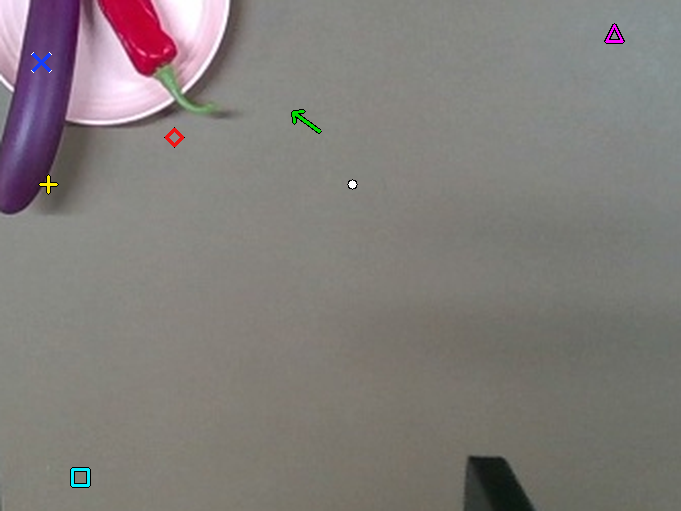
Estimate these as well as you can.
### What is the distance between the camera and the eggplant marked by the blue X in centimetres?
54 centimeters

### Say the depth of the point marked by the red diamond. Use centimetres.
61 centimeters

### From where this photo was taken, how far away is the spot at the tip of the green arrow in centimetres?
61 centimeters

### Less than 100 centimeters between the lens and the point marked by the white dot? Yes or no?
Yes

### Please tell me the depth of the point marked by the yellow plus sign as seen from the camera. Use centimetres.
61 centimeters

